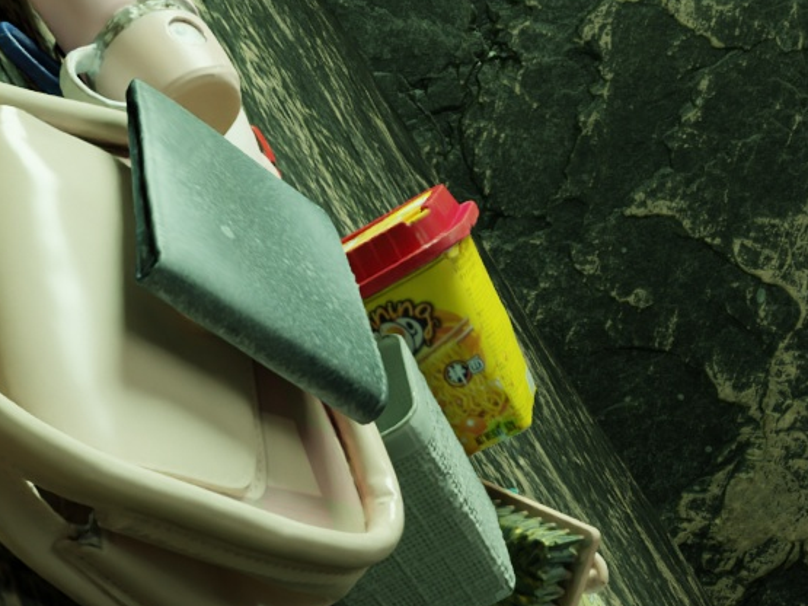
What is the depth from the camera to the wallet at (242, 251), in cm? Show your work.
Edges: (134, 81), (376, 420)
Actual size across the line of sight ≈ 14.1 cm
Apparent size = √((376 − 134)² + (420 − 81)²) = 417 px
Focal length ≈ 1340 px
Depth = focal length × actual size / apparent size = 1340 × 14.1 / 417 = 45.3 cm
